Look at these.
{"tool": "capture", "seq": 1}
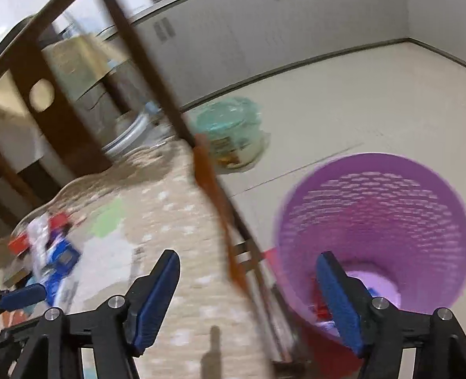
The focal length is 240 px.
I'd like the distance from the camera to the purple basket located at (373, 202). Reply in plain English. About 29.1 centimetres from the camera.
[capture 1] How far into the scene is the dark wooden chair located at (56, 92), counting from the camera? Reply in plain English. Close to 28.0 centimetres.
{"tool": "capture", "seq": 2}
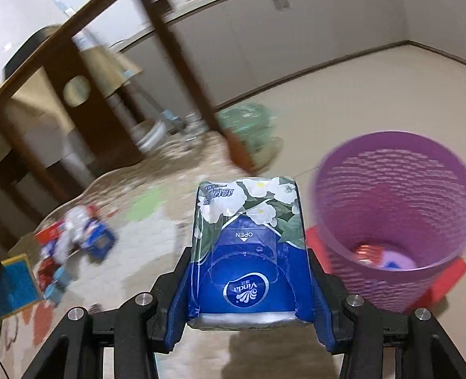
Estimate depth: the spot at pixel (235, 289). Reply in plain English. 8.7 centimetres, roughly.
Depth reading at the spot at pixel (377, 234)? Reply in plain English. Around 39.1 centimetres.
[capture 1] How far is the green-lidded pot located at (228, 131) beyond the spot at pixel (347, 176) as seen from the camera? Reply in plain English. Roughly 55.9 centimetres farther from the camera.
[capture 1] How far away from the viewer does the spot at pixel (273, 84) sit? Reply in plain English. Looks like 141.6 centimetres.
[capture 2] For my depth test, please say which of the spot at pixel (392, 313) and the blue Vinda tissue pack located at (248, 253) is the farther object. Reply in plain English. The blue Vinda tissue pack located at (248, 253) is the more distant one.
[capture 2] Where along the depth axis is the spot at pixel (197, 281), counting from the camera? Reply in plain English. Depth: 9.1 centimetres.
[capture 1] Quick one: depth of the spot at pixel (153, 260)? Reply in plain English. It's roughly 24.6 centimetres from the lens.
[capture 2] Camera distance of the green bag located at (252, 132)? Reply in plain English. 88.4 centimetres, roughly.
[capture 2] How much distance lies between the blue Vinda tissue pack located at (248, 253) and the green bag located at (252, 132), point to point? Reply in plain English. Roughly 82.9 centimetres.
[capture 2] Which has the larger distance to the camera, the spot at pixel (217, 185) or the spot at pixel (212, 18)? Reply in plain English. The spot at pixel (212, 18) is further.
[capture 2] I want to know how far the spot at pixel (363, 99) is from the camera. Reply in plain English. I'd say 108.6 centimetres.
